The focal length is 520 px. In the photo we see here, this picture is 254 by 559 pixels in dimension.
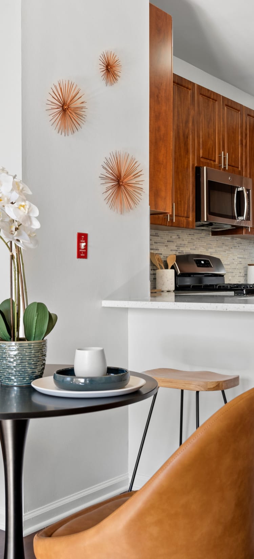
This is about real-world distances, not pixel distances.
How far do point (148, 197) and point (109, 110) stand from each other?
0.54m

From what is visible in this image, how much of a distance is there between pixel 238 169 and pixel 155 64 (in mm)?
1677

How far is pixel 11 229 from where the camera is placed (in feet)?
4.69

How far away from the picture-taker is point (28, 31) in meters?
2.32

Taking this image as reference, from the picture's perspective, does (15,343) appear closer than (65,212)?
Yes

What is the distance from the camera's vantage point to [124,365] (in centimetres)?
284

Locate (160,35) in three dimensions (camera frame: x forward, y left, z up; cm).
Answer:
(316, -20, 147)

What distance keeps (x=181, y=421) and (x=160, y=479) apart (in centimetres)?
145

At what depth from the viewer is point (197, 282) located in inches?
169

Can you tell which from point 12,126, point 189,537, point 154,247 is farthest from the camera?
point 154,247

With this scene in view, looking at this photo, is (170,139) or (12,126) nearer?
(12,126)

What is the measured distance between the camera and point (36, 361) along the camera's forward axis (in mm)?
1481

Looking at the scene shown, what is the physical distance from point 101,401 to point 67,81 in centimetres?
176

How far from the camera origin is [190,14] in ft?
11.4

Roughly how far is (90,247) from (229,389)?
3.17ft

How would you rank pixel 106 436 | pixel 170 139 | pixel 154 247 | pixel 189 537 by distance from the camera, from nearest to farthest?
pixel 189 537 < pixel 106 436 < pixel 170 139 < pixel 154 247

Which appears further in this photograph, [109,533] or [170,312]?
[170,312]

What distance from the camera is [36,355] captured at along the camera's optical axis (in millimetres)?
1479

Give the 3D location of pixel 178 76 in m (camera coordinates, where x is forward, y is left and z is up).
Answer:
(3.82, -0.37, 1.48)

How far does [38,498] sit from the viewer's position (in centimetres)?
231

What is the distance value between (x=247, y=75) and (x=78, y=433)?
11.5ft

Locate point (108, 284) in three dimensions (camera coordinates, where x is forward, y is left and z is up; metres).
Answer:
(2.75, 0.09, -0.03)

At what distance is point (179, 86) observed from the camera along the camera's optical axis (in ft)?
12.6
